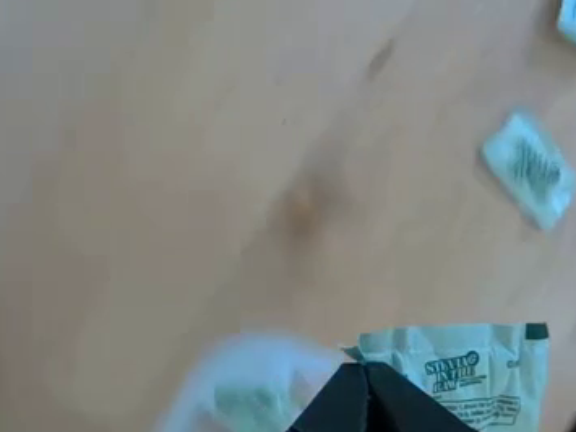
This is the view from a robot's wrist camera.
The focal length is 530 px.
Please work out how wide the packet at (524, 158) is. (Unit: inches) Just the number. 1.5
